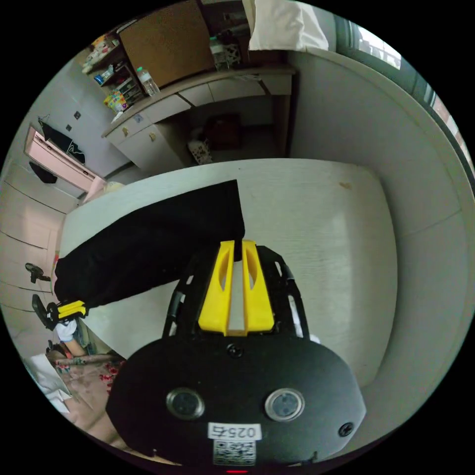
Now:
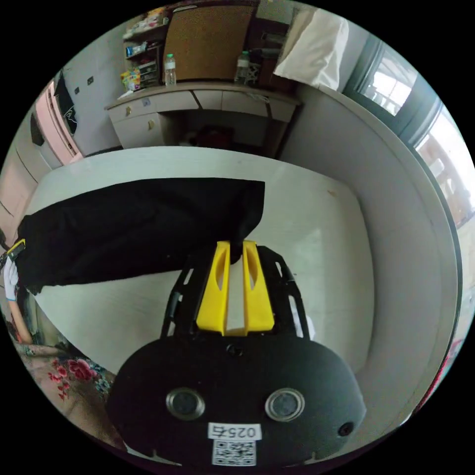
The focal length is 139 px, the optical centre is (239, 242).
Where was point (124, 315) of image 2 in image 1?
[152, 335]
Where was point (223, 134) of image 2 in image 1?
[229, 122]
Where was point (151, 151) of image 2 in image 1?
[145, 183]
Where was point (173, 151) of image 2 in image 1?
[163, 179]
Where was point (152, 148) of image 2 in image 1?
[145, 179]
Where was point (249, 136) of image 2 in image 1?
[256, 117]
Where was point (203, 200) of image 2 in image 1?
[194, 234]
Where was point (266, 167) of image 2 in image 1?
[257, 174]
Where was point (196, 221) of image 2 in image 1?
[190, 257]
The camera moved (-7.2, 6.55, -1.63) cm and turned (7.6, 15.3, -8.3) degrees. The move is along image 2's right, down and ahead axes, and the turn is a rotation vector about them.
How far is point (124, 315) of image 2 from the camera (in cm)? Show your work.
In image 1: (152, 335)
Lens distortion: too large to triangulate
Depth ≈ 13.4 cm
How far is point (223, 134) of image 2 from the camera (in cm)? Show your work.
In image 1: (229, 122)
Lens distortion: too large to triangulate
Depth ≈ 115.0 cm
